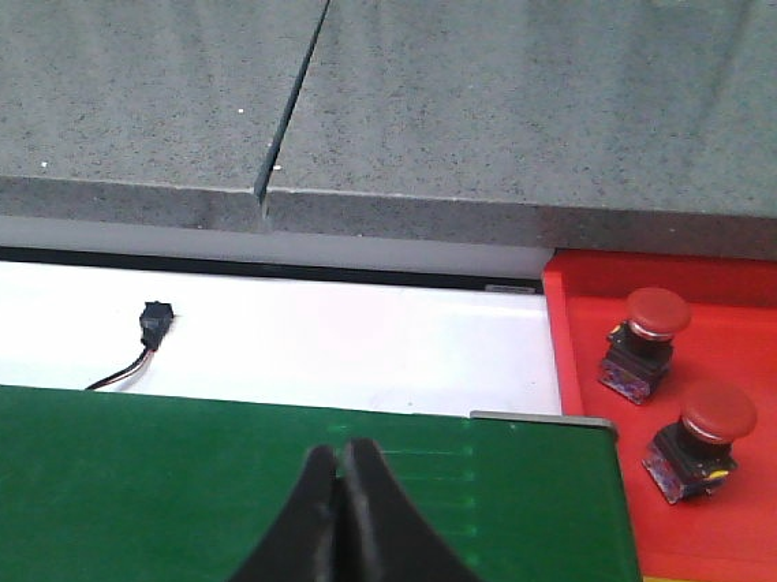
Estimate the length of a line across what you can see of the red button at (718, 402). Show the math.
Actual size ≈ 3.5 cm
Opposite edges: (718, 381), (718, 443)
Size in the image = 443 − 381 = 62 px
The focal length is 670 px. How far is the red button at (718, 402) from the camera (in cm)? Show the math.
Distance = focal length × actual size / size in the image = 670 × 3.5 / 62 = 37.8 cm
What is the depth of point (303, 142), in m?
0.53
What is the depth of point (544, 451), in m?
0.35
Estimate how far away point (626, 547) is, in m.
0.32
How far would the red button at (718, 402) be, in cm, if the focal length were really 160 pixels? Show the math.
Distance = focal length × actual size / size in the image = 160 × 3.5 / 62 = 9.0 cm
